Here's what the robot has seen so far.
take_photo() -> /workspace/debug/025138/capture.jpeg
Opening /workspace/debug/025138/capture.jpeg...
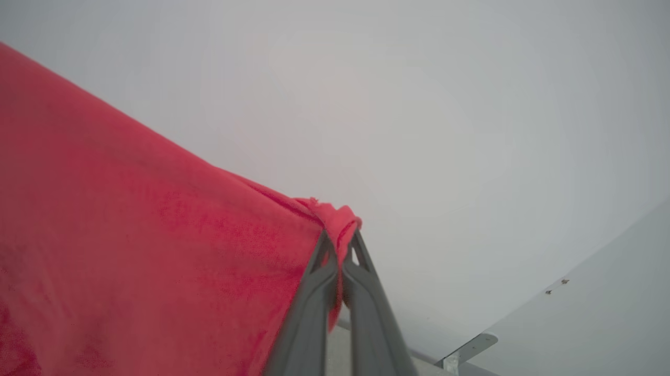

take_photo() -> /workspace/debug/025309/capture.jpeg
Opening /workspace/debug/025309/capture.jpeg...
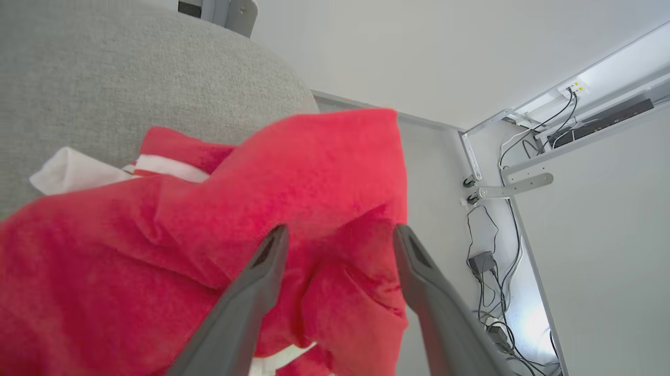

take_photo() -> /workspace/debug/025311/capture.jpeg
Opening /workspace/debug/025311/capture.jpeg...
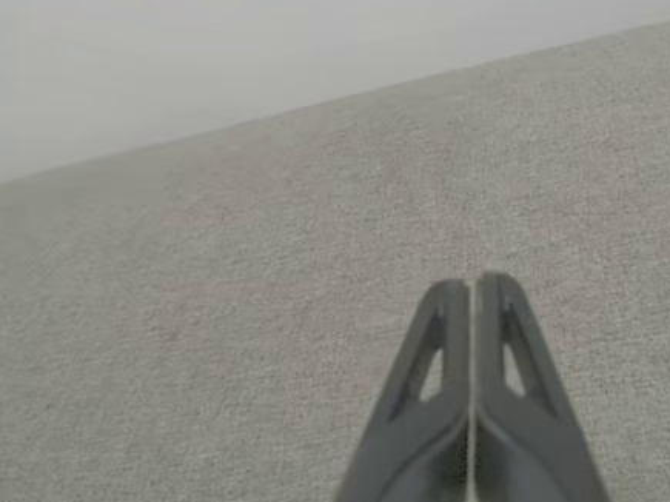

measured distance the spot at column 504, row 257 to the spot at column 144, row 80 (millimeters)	511
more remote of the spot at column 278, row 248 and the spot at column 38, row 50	spot at column 38, row 50
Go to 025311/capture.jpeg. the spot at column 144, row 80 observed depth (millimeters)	707
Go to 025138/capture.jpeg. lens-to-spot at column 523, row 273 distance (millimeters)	436
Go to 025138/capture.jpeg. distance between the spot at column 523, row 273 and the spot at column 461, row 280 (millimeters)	102
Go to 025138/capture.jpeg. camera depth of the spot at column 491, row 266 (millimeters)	439
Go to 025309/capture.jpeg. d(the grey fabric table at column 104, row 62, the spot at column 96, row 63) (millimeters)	5
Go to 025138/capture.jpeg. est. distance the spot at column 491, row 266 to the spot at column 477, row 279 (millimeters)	39
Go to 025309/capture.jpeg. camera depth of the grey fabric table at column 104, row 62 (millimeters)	201
